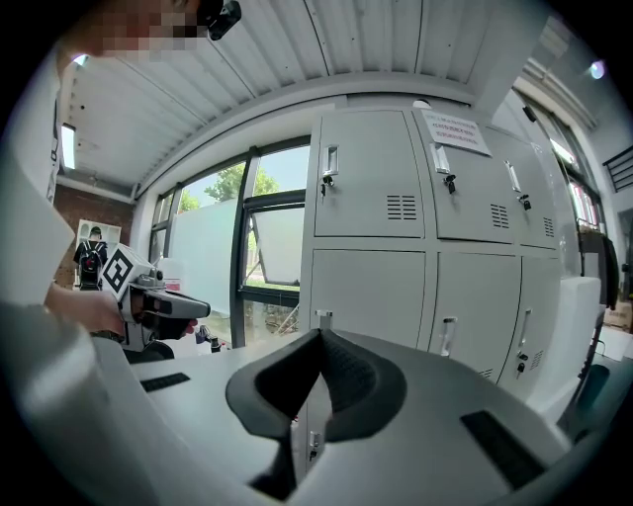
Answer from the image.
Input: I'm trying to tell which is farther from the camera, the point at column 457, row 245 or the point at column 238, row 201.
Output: The point at column 238, row 201, by depth.
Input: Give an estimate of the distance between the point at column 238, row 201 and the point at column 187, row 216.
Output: About 124.3cm, straight-line.
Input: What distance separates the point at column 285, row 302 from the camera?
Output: Maybe 120.7cm.
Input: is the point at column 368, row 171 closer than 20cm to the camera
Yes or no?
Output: No.
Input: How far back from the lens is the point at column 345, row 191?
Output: Around 36.1cm.
